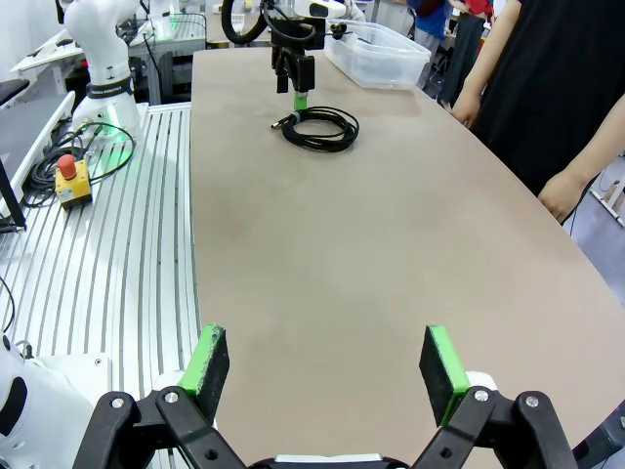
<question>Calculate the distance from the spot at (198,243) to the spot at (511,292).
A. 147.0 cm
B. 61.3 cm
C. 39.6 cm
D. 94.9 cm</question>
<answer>C</answer>
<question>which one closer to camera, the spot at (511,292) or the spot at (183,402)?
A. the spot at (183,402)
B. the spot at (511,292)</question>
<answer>A</answer>
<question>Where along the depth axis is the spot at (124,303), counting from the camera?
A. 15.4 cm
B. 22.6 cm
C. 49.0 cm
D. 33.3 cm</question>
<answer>C</answer>
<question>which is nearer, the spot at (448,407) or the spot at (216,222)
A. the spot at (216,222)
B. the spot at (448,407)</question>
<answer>B</answer>
